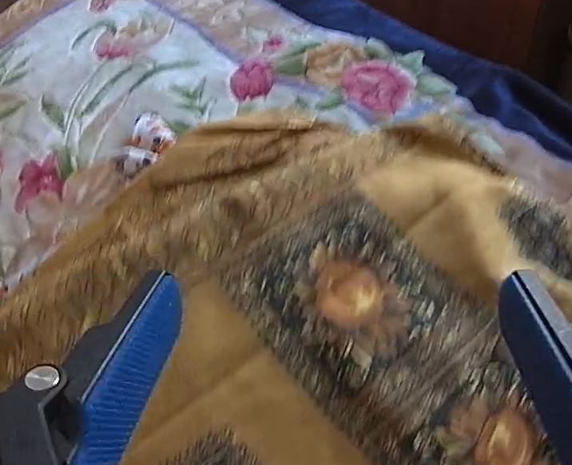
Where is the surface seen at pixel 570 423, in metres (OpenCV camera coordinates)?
(0.046, 0.035, 0.070)

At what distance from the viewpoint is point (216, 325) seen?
0.741 feet

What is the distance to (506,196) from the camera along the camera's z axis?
26.8 cm

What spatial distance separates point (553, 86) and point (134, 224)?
53.42 inches

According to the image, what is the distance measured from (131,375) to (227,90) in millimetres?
712

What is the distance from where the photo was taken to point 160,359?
10.7 cm

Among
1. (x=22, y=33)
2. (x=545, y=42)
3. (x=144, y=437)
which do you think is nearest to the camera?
(x=144, y=437)

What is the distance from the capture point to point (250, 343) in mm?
223

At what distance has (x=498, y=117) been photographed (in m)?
0.653

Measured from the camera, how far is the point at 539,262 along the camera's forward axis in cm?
24.0

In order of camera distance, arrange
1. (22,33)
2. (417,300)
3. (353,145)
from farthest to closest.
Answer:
(22,33) → (353,145) → (417,300)

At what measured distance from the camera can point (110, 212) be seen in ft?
0.998

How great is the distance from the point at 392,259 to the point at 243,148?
0.123 m

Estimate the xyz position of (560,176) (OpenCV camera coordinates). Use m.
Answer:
(0.363, -0.064, 0.581)

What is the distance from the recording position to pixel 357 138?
0.285m

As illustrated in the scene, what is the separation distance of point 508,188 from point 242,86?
56.5 cm

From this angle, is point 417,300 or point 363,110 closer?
point 417,300

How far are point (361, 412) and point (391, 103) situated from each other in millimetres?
576

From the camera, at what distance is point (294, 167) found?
0.876 feet

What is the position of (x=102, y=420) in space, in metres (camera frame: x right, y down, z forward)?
(-0.032, 0.034, 0.078)

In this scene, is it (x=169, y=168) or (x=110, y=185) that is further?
(x=110, y=185)

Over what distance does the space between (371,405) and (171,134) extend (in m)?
0.546

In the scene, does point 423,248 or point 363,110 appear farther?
point 363,110
